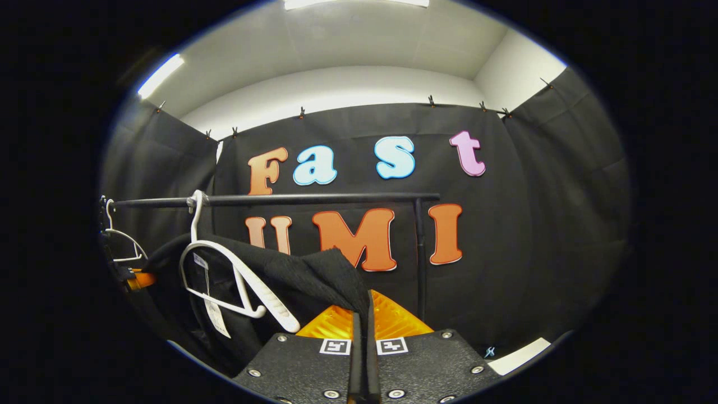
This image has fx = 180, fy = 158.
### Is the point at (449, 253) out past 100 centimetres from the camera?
no

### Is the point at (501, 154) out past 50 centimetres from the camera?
yes

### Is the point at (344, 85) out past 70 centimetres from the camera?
yes

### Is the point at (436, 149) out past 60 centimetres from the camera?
yes

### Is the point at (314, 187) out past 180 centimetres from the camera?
no

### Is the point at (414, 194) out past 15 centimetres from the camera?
yes

